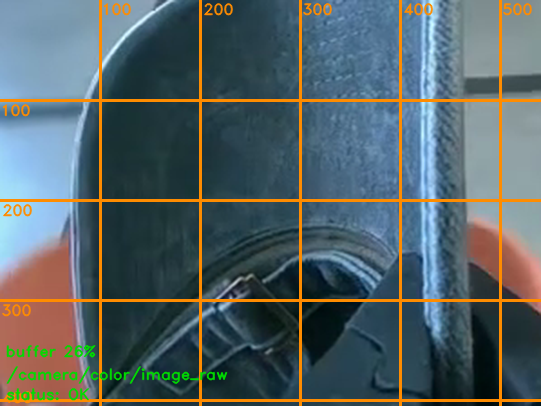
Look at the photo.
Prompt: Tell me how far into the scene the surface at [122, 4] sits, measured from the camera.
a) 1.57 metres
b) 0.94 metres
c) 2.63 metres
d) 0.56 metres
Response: c

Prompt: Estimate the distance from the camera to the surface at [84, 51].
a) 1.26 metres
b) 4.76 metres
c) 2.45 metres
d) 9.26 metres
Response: c

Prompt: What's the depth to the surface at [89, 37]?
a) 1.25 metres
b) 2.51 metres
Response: b

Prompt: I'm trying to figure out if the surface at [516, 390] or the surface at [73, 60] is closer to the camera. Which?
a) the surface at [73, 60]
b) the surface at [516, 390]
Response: b

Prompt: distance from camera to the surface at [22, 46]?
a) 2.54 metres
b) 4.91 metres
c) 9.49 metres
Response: a

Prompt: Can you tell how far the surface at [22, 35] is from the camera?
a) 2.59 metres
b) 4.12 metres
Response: a

